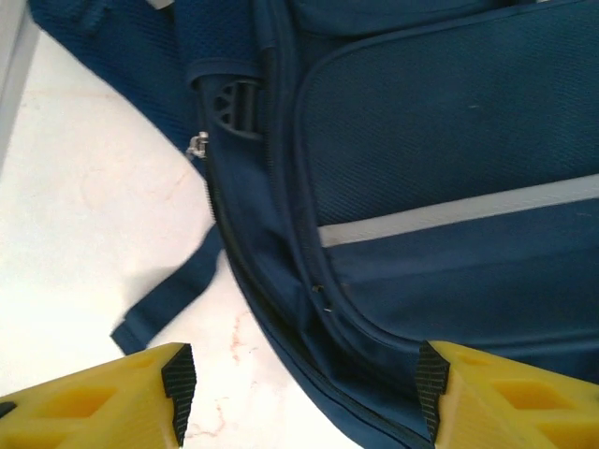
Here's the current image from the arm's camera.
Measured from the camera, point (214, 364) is 252 millimetres away.
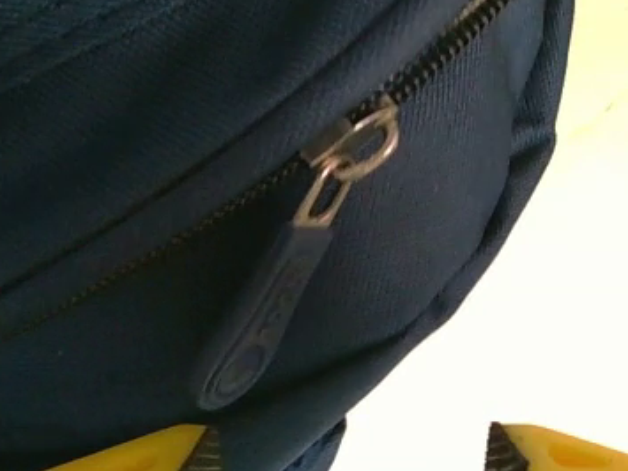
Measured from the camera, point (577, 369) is 274 millimetres away.
